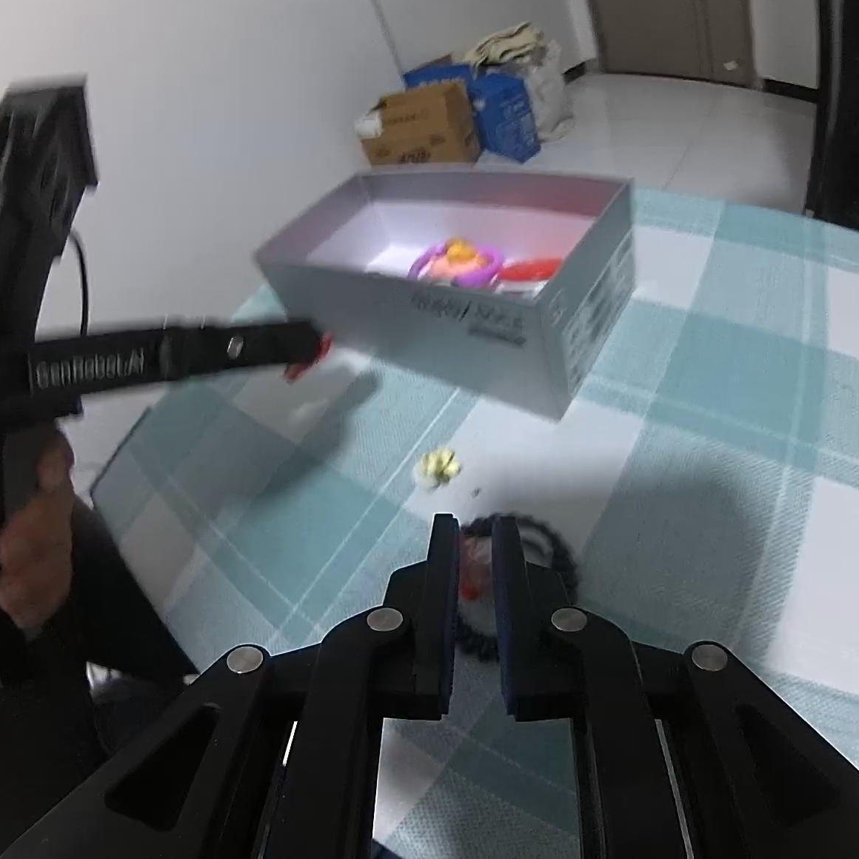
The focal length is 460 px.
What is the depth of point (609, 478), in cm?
16.3
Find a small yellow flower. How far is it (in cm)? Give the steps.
Position in the image: (439, 466)
Edges: (415, 476), (457, 460)
Span in pixels = √((457 − 415)² + (476 − 460)²) = 45 px
Actual span ≈ 1.9 cm
Distance from the camera = focal length × actual span ÷ span in pixels = 460 × 1.9 ÷ 45 = 19.4 cm
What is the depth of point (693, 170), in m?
1.074
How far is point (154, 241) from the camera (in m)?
0.749
